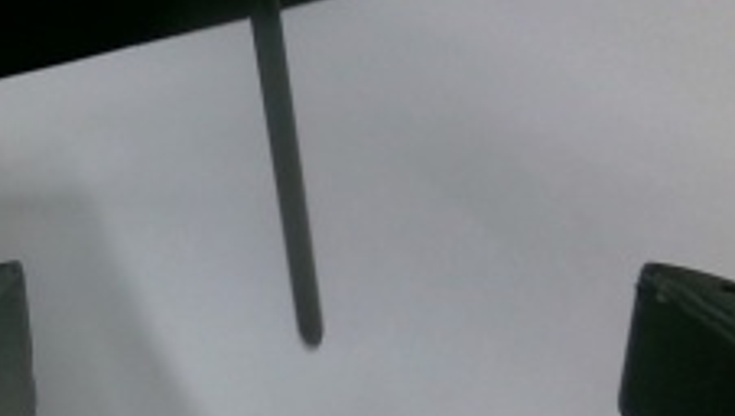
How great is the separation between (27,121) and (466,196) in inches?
10.51

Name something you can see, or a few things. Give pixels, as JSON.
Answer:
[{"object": "stick", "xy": [278, 138]}]

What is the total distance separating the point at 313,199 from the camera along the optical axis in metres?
0.317

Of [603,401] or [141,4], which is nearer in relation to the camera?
[603,401]

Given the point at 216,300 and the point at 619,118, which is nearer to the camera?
the point at 216,300

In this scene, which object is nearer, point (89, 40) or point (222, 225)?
point (222, 225)

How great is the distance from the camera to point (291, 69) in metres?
0.434

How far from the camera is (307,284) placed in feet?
0.883

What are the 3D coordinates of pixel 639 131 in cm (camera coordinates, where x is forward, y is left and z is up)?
(34.5, -12.1, 3.4)

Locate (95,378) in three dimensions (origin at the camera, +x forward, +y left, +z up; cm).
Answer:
(23.4, 9.5, -6.0)

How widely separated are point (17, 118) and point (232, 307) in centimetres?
23.8

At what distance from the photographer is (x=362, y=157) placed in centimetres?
34.3

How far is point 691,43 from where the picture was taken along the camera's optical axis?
0.415 meters

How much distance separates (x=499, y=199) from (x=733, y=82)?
0.494 feet

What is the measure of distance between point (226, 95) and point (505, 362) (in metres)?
0.246

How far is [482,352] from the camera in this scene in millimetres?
237

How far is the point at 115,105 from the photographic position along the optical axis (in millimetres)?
411

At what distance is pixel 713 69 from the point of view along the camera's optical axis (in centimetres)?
38.8
